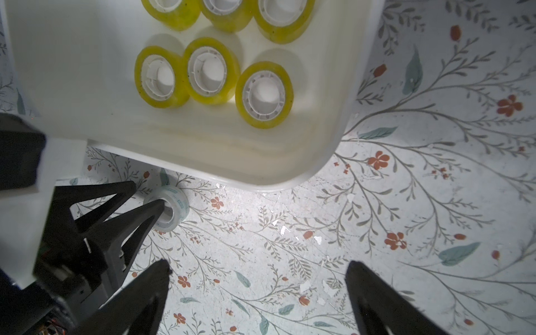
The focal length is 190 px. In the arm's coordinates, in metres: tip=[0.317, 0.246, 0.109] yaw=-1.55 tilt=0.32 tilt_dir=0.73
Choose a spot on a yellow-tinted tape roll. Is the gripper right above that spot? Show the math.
Yellow-tinted tape roll: at (265, 107)
Spot straight below the gripper: (283, 195)
Error right in the picture: about -0.018 m
Error up in the picture: about 0.080 m
Picture right, in the arm's axes = (cos(yaw), sin(yaw)) = (cos(-1.55), sin(-1.55)) = (0.021, -1.000)
Picture up, in the arm's axes = (-sin(yaw), cos(yaw)) = (1.000, 0.021)
Move = error right * picture right + error up * picture up = -0.018 * (0.021, -1.000) + 0.080 * (1.000, 0.021) = (0.080, 0.020) m
Target = tip + move = (0.317, 0.246) + (0.080, 0.020) = (0.397, 0.266) m
Length of the move = sqrt(0.080^2 + 0.020^2) = 0.082 m
Lined up (within 0.02 m)? 0.082 >= 0.02, so no
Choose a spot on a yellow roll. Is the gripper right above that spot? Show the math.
Yellow roll: at (177, 13)
Spot straight below the gripper: (283, 195)
Error right in the picture: about -0.087 m
Error up in the picture: about 0.149 m
Picture right, in the arm's axes = (cos(yaw), sin(yaw)) = (cos(-1.55), sin(-1.55)) = (0.021, -1.000)
Picture up, in the arm's axes = (-sin(yaw), cos(yaw)) = (1.000, 0.021)
Move = error right * picture right + error up * picture up = -0.087 * (0.021, -1.000) + 0.149 * (1.000, 0.021) = (0.147, 0.090) m
Target = tip + move = (0.317, 0.246) + (0.147, 0.090) = (0.464, 0.336) m
Length of the move = sqrt(0.147^2 + 0.090^2) = 0.172 m
Lined up (within 0.02 m)? 0.172 >= 0.02, so no
